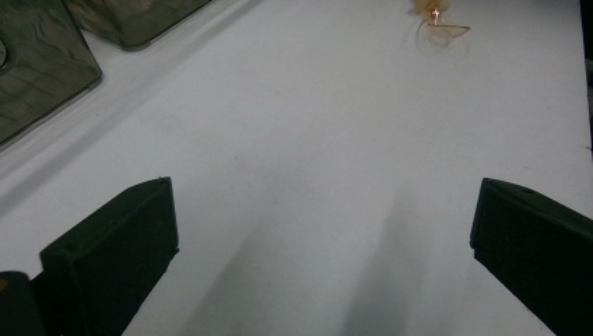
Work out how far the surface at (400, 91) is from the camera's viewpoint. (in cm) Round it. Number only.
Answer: 19
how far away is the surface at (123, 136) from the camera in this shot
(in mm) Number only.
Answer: 154
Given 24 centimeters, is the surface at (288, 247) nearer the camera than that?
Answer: Yes
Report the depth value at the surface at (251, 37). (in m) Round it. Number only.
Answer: 0.21
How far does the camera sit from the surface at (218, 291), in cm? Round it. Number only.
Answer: 11
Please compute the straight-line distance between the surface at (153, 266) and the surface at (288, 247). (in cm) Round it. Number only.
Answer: 6
